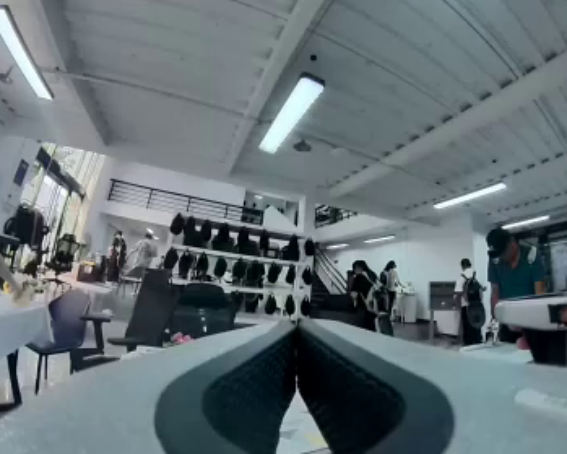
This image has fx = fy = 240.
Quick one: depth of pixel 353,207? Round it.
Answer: about 455 centimeters
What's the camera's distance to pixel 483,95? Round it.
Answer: about 174 centimeters
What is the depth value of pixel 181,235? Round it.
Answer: about 306 centimeters
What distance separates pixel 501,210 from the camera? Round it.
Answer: about 443 centimeters
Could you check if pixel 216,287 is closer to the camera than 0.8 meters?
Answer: no
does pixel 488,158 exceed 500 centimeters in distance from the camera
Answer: no
